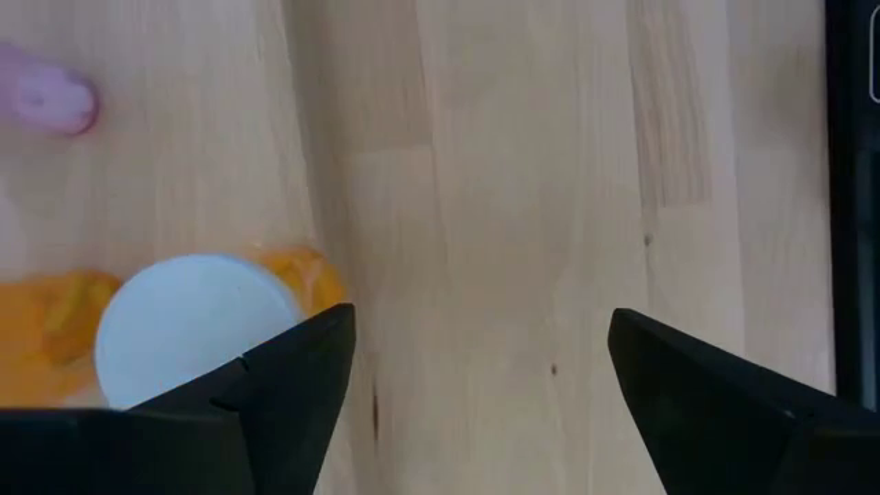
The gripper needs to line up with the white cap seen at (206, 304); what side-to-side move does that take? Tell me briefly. Something like 6.1 centimeters to the left.
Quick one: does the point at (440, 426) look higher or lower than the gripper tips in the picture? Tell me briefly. In the picture, the point at (440, 426) appears lower than the gripper tips.
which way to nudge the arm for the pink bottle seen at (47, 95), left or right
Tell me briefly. Easy: left.
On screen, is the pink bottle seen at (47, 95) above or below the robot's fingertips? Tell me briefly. In the picture, the pink bottle seen at (47, 95) is above the robot's fingertips.
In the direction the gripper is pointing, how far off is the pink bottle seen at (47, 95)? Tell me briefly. Close to 5.8 centimeters.
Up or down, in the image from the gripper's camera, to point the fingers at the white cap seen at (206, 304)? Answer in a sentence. It has to go up to point at the white cap seen at (206, 304).
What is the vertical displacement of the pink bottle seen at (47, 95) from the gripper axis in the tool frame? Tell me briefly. 5.4 centimeters up relative to the gripper axis.
